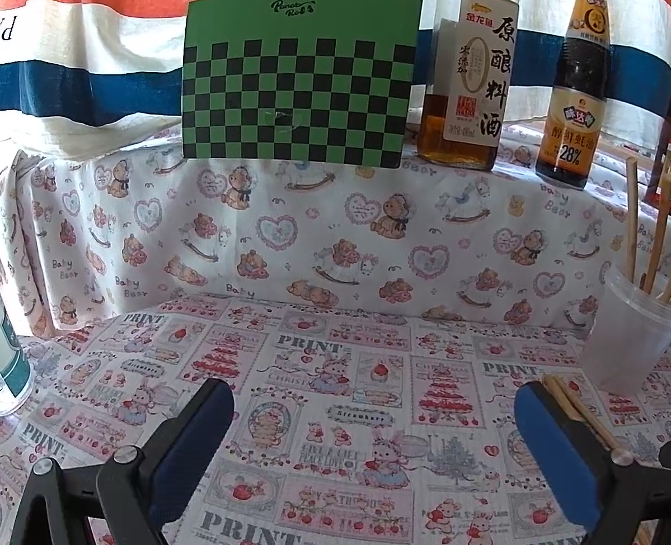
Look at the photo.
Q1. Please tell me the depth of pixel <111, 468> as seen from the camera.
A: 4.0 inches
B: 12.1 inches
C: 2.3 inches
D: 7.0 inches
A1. C: 2.3 inches

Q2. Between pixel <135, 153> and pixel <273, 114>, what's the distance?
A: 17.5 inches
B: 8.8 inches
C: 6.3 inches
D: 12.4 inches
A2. C: 6.3 inches

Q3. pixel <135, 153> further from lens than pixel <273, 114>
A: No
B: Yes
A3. B: Yes

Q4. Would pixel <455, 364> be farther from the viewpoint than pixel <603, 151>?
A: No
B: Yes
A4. A: No

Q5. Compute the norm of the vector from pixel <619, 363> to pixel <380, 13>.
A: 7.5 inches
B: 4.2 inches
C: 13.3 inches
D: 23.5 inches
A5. C: 13.3 inches

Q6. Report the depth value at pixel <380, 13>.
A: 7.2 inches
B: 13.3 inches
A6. A: 7.2 inches

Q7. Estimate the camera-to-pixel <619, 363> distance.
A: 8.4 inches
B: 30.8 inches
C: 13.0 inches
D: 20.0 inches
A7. A: 8.4 inches

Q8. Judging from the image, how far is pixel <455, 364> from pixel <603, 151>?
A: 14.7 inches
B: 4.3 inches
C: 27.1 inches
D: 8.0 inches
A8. A: 14.7 inches

